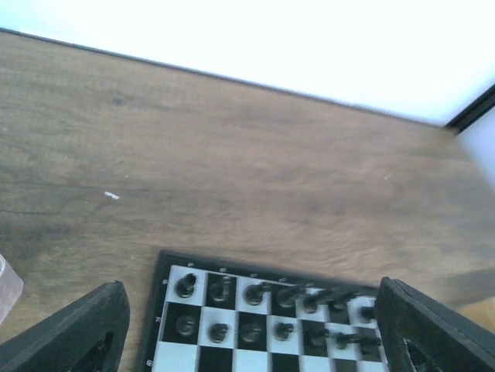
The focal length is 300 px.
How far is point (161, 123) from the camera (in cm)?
39.7
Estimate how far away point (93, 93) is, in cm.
38.4
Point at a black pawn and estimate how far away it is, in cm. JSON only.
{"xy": [184, 287], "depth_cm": 26.7}
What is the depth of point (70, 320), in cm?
6.8
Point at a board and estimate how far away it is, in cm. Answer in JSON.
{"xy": [212, 327], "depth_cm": 25.9}
